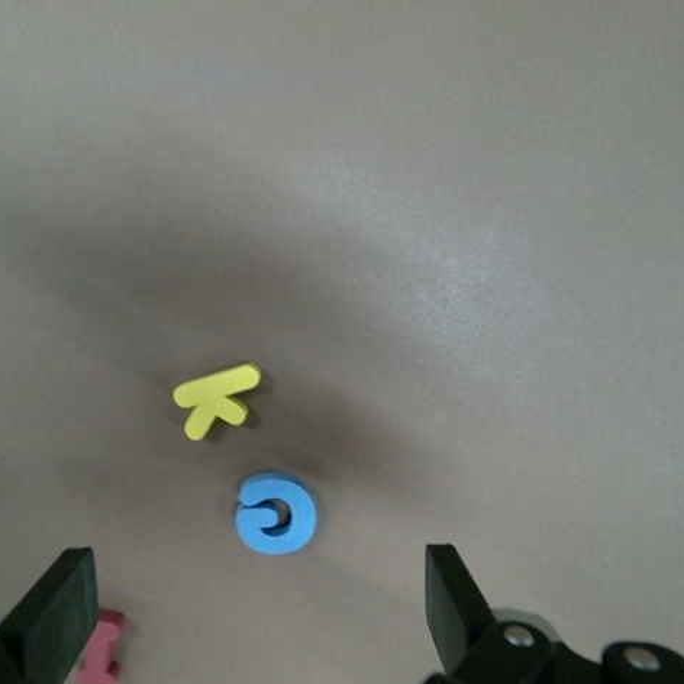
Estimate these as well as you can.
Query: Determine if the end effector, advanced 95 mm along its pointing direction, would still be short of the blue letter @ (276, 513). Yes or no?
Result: no
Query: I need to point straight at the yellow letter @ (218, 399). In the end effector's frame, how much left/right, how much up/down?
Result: 1.9 cm left, then 3.6 cm up
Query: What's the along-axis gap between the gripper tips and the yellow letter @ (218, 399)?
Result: 5.1 cm
